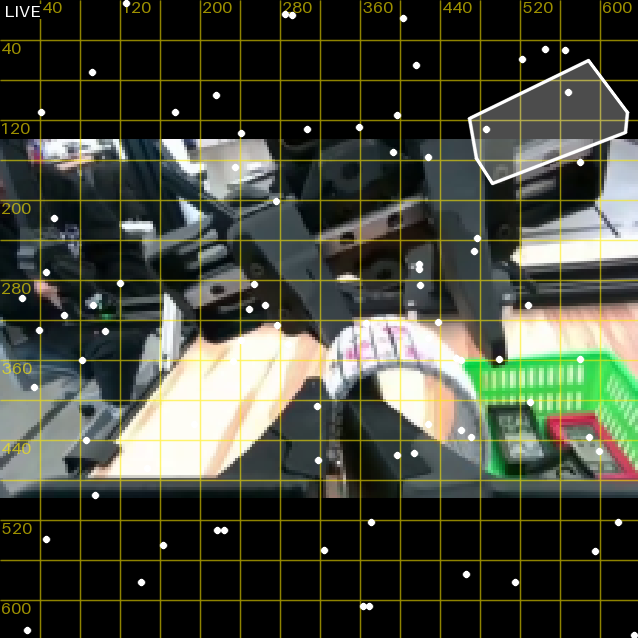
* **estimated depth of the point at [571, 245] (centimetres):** 59.3
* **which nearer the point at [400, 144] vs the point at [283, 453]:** point at [283, 453]
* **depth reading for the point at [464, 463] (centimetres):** 6.4
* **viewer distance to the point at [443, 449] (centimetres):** 6.9
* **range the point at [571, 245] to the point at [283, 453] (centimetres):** 65.0
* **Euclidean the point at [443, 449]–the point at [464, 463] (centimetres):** 0.5
